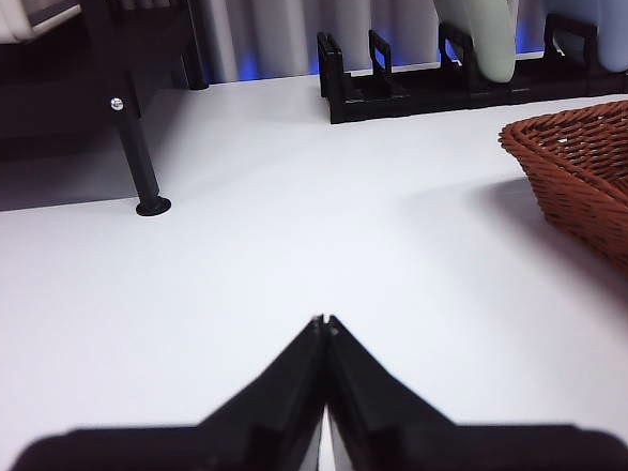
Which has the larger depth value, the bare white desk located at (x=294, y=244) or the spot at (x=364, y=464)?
The bare white desk located at (x=294, y=244)
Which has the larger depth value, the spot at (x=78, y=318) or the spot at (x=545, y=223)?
The spot at (x=545, y=223)
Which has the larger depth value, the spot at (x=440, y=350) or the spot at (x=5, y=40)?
The spot at (x=5, y=40)
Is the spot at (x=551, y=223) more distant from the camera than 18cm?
Yes
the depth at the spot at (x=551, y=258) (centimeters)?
32.3cm
